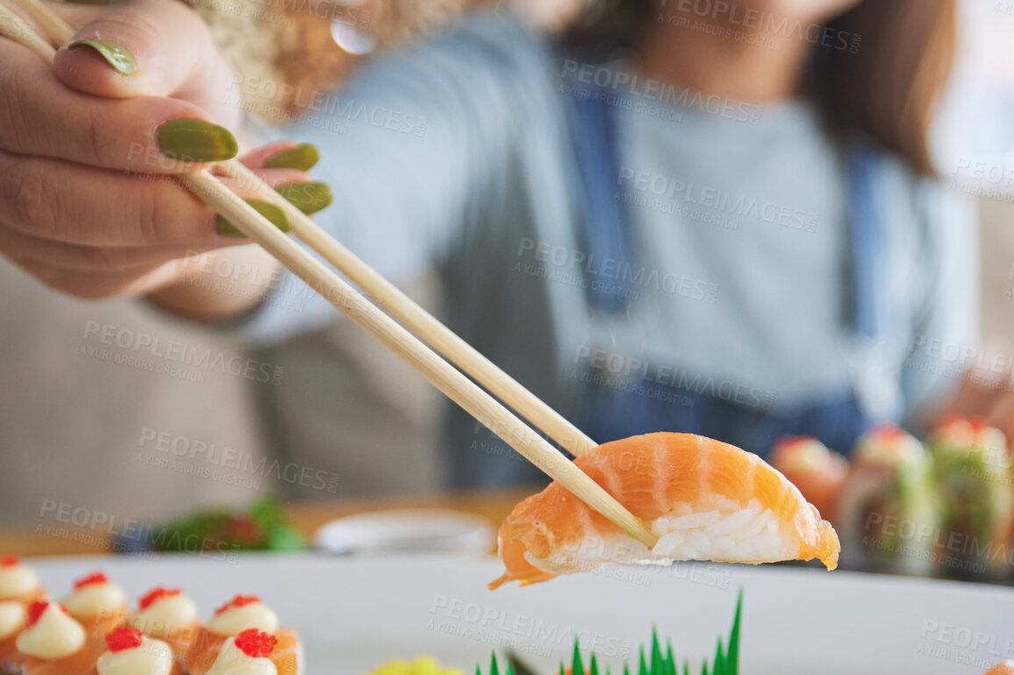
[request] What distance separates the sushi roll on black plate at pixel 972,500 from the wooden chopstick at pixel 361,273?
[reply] 11.5 inches.
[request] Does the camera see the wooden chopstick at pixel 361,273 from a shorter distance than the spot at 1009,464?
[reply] Yes.
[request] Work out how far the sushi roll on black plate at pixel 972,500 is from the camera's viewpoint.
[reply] 20.5 inches.
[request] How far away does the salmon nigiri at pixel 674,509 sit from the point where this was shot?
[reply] 11.4 inches.
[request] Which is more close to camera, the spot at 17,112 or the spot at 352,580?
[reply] The spot at 17,112.
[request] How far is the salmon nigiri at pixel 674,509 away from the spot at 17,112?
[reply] 6.1 inches.
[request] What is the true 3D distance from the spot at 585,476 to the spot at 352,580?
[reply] 6.8 inches.
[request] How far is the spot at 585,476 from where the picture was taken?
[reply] 11.5 inches.
